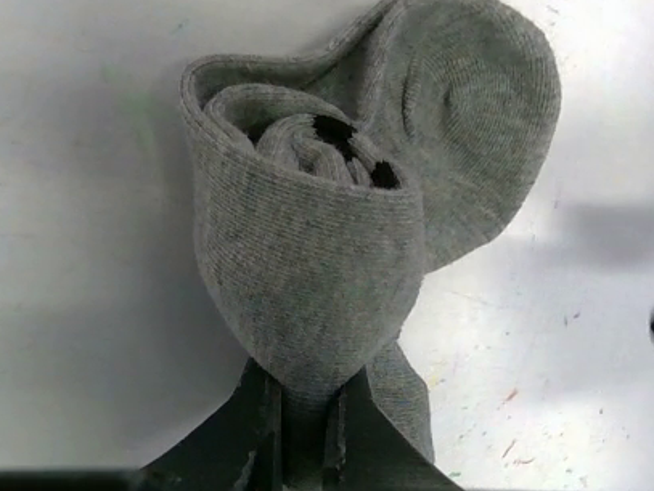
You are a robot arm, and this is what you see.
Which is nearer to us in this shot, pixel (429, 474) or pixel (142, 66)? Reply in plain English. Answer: Pixel (429, 474) is closer.
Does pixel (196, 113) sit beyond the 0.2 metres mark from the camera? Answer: no
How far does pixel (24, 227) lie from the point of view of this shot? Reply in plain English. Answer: Roughly 0.129 metres from the viewpoint.
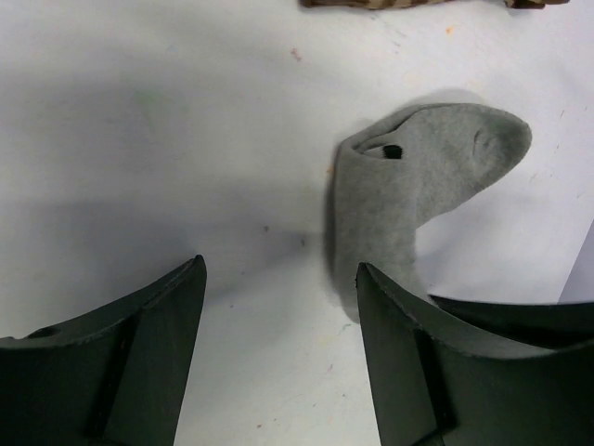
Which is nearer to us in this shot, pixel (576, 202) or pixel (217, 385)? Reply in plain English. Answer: Pixel (217, 385) is closer.
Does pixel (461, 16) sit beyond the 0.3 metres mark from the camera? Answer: no
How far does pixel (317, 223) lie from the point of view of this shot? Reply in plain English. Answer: Roughly 0.189 metres from the viewpoint.
